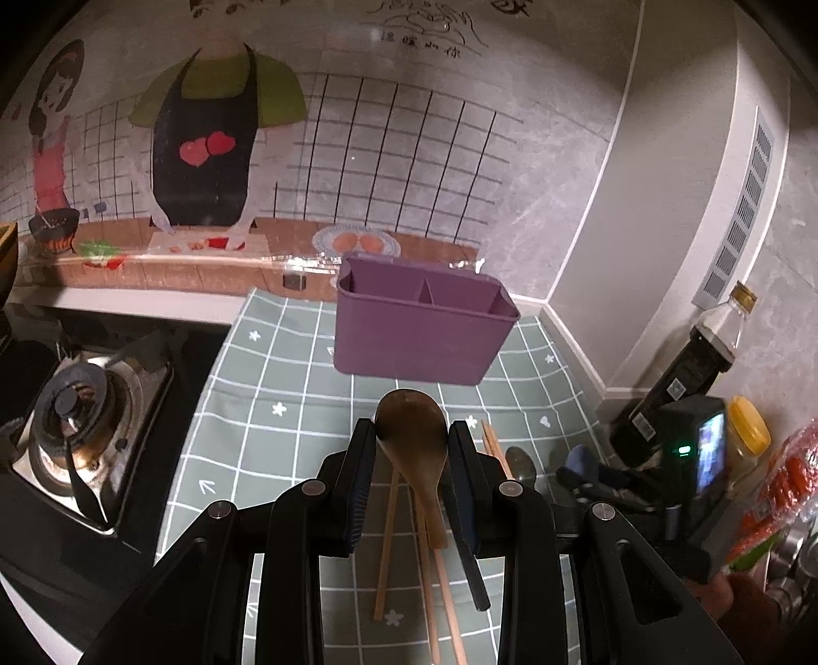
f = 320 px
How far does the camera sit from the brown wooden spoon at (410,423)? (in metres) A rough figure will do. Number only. 0.12
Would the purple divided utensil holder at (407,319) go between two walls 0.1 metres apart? No
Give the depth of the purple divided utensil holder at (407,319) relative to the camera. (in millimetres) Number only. 300
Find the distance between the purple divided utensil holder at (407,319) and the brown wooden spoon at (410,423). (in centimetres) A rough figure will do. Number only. 19
